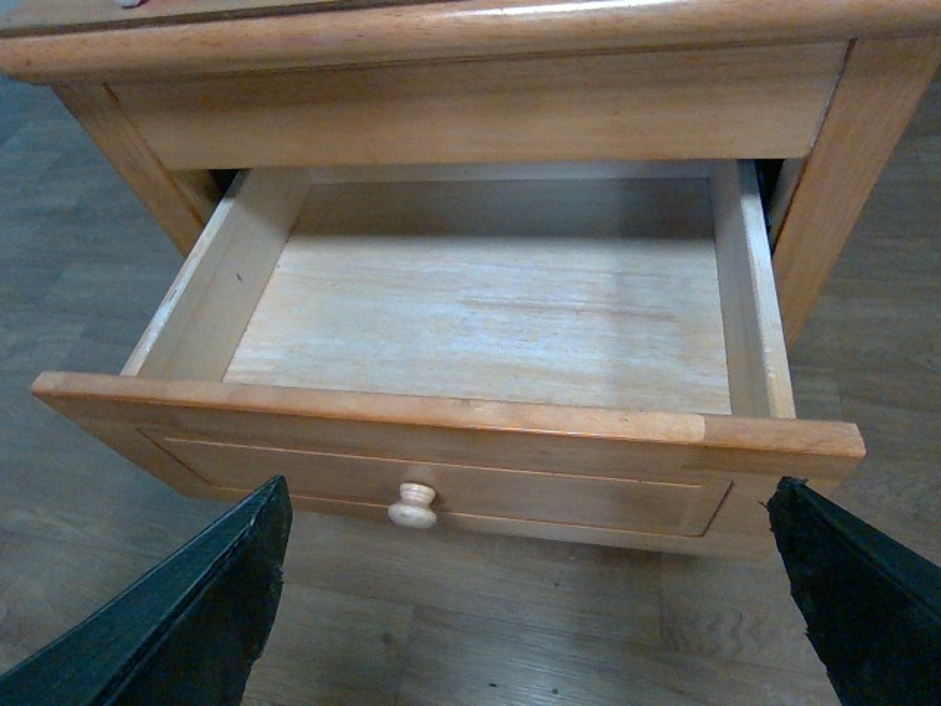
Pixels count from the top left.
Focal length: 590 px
Measured left/right from the fingertips, the drawer at pixel (x=443, y=416) sits 2 centimeters left.
The depth of the drawer at pixel (x=443, y=416) is 24 centimeters.
